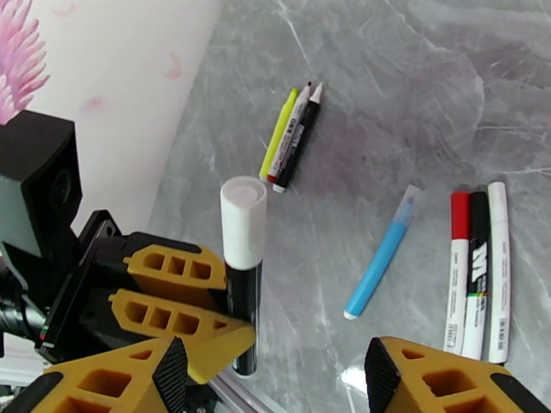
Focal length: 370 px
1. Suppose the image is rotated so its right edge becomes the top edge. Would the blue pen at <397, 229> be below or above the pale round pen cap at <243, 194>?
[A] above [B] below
[A] above
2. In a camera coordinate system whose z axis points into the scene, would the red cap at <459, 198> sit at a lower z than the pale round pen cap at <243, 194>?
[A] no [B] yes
[A] no
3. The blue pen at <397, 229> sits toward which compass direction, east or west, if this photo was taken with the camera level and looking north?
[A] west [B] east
[B] east
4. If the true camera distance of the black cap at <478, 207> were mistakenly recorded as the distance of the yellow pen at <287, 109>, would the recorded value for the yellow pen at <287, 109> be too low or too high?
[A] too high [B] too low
[B] too low
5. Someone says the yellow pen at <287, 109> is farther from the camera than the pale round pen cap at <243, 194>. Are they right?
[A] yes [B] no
[A] yes
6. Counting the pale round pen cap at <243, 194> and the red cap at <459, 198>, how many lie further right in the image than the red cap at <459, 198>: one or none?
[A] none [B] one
[A] none
